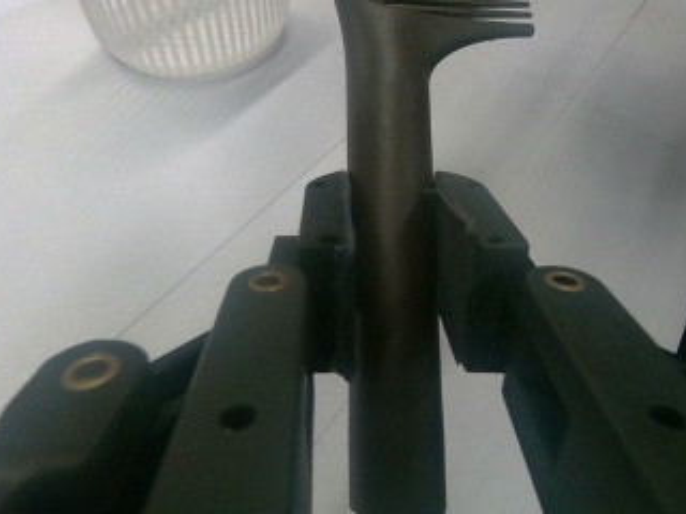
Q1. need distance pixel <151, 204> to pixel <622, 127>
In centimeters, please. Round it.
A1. 29 centimetres

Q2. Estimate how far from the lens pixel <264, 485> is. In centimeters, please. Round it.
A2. 5 centimetres

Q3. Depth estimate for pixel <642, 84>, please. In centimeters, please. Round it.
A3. 32 centimetres

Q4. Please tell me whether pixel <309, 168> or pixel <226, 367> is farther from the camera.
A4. pixel <309, 168>

